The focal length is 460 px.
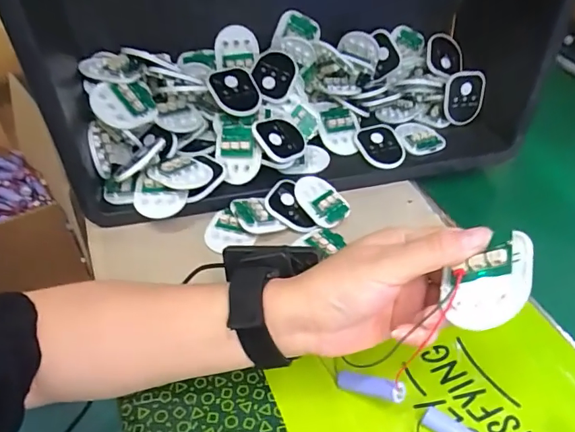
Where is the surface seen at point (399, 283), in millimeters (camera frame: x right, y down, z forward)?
(63, 38, 247)

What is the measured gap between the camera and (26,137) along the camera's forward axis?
2.581 ft

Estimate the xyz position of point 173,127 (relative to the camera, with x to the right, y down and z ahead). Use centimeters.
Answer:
(-11.2, -8.6, 48.5)

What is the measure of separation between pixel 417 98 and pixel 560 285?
48.5 cm

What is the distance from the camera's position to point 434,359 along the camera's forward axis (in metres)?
0.34

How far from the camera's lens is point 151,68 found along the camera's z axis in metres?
0.48

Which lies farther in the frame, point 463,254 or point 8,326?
point 8,326

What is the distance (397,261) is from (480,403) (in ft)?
0.51

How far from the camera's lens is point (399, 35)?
23.97 inches

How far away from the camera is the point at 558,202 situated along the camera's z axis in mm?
811

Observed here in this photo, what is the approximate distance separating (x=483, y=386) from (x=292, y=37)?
0.41 metres

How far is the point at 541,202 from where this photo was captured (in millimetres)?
833

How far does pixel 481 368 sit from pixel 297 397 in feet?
0.48

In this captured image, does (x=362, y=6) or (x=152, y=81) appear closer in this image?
(x=152, y=81)

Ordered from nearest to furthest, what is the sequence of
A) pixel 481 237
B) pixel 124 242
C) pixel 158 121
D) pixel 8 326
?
pixel 481 237, pixel 8 326, pixel 124 242, pixel 158 121

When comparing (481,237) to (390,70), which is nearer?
(481,237)

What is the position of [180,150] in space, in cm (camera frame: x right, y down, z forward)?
(-11.1, -6.6, 50.6)

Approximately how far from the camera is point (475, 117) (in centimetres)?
58.0

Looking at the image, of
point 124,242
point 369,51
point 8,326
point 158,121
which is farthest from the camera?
point 369,51

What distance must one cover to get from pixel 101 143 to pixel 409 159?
0.32m

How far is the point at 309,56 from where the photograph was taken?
561 mm

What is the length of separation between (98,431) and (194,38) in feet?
2.48

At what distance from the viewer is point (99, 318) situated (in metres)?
0.30
